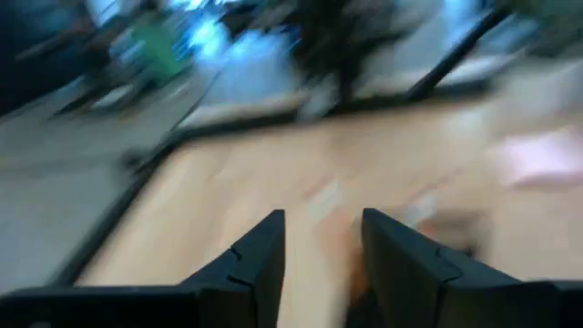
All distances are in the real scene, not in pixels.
Measure the straight-line distance from the spot at 327,232 to the spot at 526,60. Roughly is fine. Reply in plain English.
Estimated: 43 centimetres.
how far away is the spot at 526,60 from the camera in this shot
Roughly is fine. Reply in plain English.
Its depth is about 46 centimetres.
How far does the camera sit from the spot at 433,196? Roughly is fine. Reply in plain English.
The spot at 433,196 sits about 35 centimetres away.
Out of the spot at 398,141 and the spot at 209,232, which one is the farther away? Reply in plain English.
The spot at 398,141, by depth.
Give the depth of the spot at 417,280 relative to the camera. Roughly is fine. Reply in plain English.
7 centimetres, roughly.
From the viewpoint of this shot, is the spot at 142,277 under 70 centimetres away? (yes/no)
Yes.
Could you estimate how far the spot at 327,232 is from the camera? Roughly is fine. Reply in plain English.
Its depth is about 34 centimetres.
